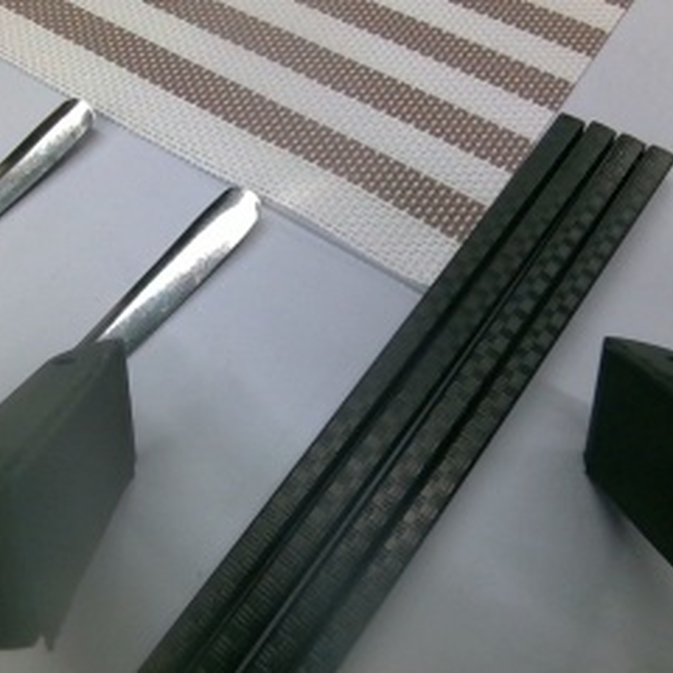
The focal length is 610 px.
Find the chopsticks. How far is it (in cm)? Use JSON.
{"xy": [469, 337], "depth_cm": 10.8}
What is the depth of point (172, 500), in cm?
9.9
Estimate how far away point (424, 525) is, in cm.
9.2
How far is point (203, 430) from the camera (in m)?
0.105
